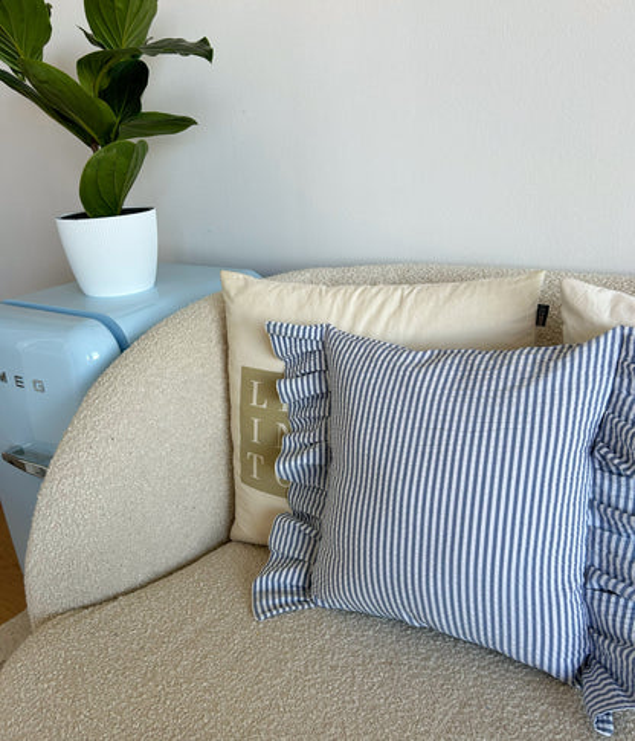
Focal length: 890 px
The throw pillow located at 353,313 vs the white ceramic plant pot: is the first one nearer the camera? Answer yes or no.
yes

How much farther off is the green leaf located at 70,100 than the point at 455,414 in metres?
roughly 0.32 m

Please tell me whether the point at 405,605 or the point at 591,103 is farther from the camera.
the point at 591,103

camera to the sofa arm distance pls
(Unit: metres)
roughly 1.36 m

Range to the point at 302,353 in metres?
roughly 1.32 m

Estimate the distance that separates the throw pillow located at 353,313 and the white ceramic plant pot located at 112,251. (Unit: metres)
roughly 0.48 m

